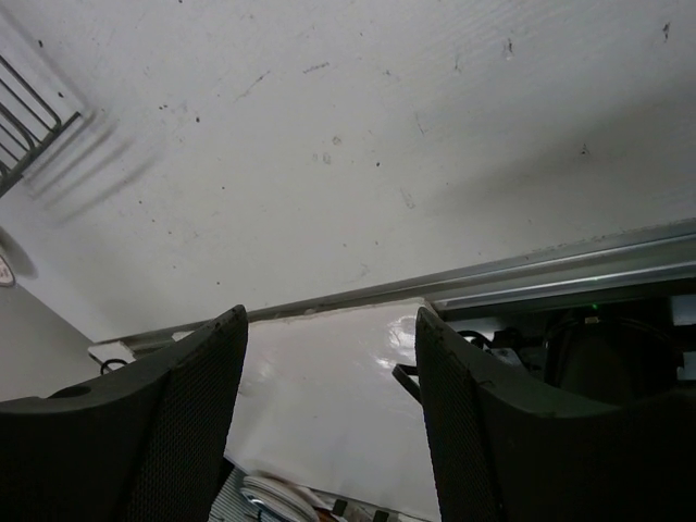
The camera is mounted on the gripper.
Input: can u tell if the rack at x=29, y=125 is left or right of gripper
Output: Looks like left.
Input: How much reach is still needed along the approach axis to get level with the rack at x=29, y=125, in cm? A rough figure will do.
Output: 24 cm.
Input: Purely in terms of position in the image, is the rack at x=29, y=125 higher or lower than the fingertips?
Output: In the image, the rack at x=29, y=125 appears higher than the fingertips.
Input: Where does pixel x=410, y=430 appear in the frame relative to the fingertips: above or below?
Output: In the frame, pixel x=410, y=430 is below the fingertips.
